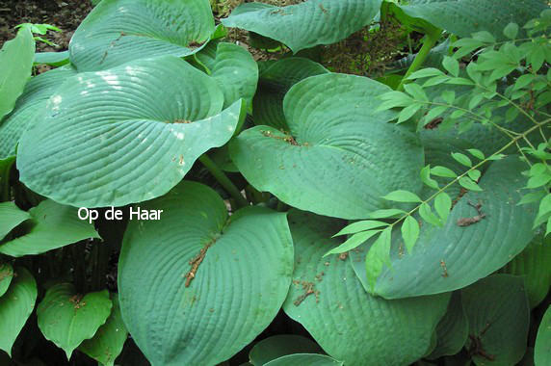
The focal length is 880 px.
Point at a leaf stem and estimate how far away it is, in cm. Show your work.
Position in the image: (421, 55)
Opposite edges: (399, 91), (438, 29)
Size in pixels = sqrt((438 - 399)^2 + (91 - 29)^2) = 73 px
Actual size ≈ 12.2 cm
Depth = focal length * actual size / size in pixels = 880 * 12.2 / 73 = 147.1 cm
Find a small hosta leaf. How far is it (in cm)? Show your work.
Position in the image: (71, 315)
Opposite edges: (39, 326), (111, 302)
Size in pixels = sqrt((111 - 39)^2 + (326 - 302)^2) = 76 px
Actual size ≈ 10.8 cm
Depth = focal length * actual size / size in pixels = 880 * 10.8 / 76 = 125.1 cm
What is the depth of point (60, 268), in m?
1.381
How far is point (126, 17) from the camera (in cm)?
150.0
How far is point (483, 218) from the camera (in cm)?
118.3
